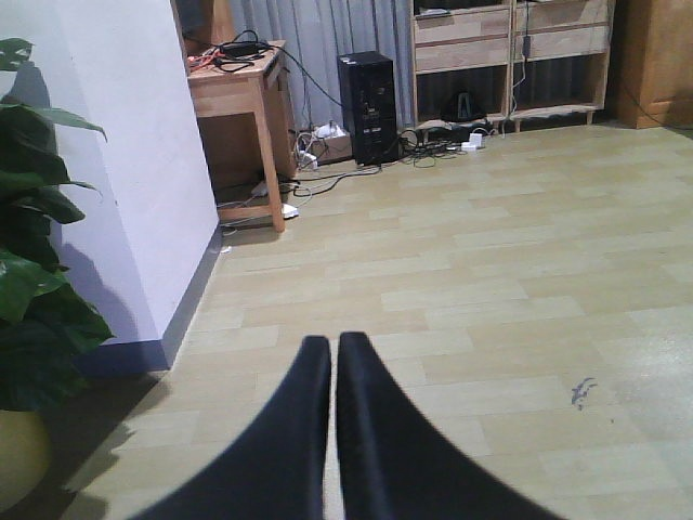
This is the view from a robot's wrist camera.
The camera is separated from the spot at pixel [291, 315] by 1790 millimetres.
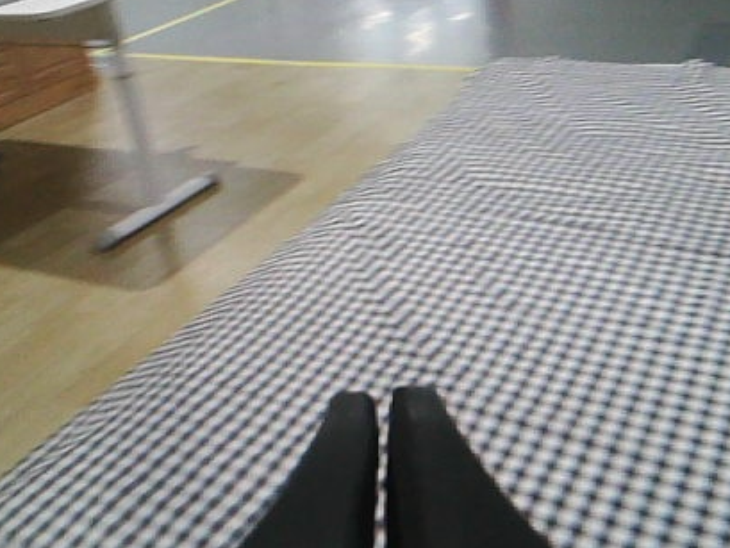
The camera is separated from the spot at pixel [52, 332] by 1991 millimetres.
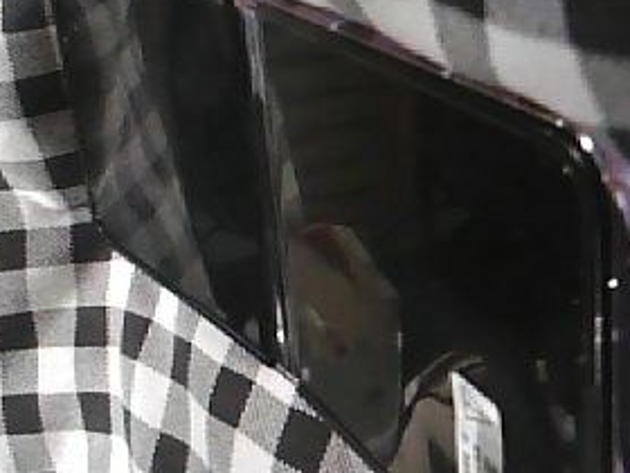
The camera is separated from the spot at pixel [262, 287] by 194 millimetres.
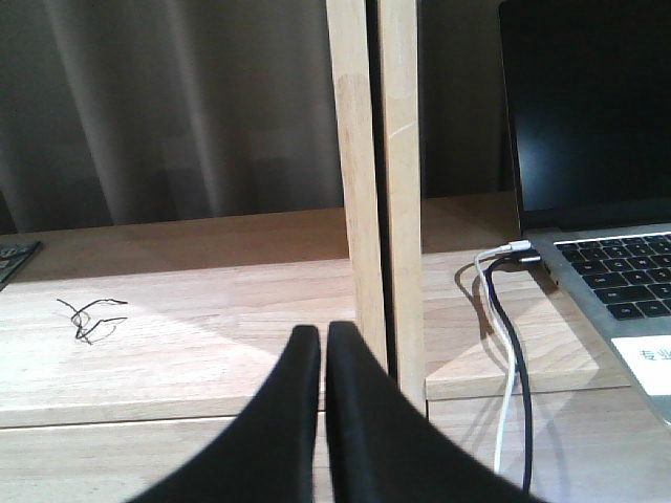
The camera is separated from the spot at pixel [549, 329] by 376 millimetres.
